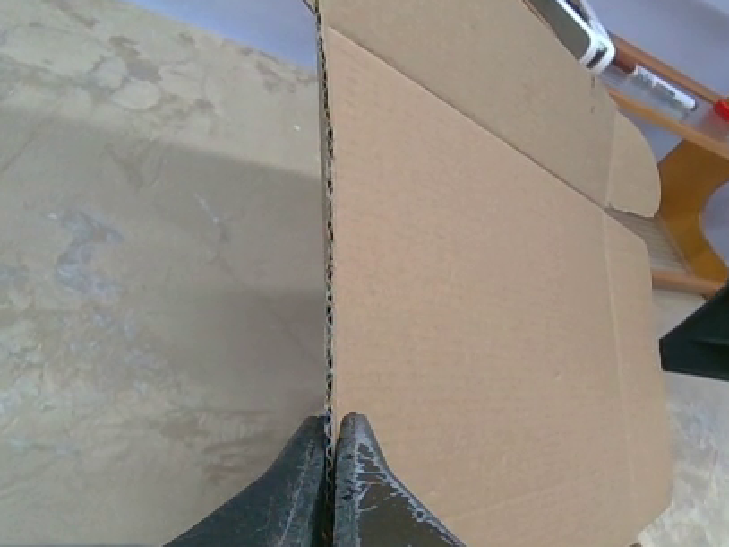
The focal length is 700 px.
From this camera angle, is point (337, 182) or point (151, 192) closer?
point (337, 182)

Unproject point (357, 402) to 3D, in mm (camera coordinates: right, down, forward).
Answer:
(-2, 32, 170)

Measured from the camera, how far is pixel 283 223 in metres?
0.469

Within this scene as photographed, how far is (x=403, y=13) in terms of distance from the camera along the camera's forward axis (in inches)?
8.70

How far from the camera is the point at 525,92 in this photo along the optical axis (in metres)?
0.291

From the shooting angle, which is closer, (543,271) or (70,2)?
(543,271)

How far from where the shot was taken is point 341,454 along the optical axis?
0.383ft

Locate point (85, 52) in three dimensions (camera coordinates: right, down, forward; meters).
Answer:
(-0.185, -0.145, 0.471)

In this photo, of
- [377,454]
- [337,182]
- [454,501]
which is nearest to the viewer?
[377,454]

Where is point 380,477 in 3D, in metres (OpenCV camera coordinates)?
(0.002, 0.031, 0.104)

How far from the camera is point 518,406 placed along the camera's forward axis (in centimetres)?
25.1

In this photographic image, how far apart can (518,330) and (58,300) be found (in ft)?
0.706

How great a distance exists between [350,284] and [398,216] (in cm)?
3.5

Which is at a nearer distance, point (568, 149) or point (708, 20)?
point (568, 149)

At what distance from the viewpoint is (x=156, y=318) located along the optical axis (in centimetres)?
35.8

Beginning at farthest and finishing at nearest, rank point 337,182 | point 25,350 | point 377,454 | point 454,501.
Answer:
point 25,350 > point 454,501 > point 337,182 > point 377,454

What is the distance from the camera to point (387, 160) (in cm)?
20.5

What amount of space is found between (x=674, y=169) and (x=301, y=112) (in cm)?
51.7

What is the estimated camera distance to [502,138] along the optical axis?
0.892 ft

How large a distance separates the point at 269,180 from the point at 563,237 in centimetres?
24.1

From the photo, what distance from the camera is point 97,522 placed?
0.895 feet

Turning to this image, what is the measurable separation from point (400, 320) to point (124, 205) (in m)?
0.254

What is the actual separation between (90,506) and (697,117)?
663 mm
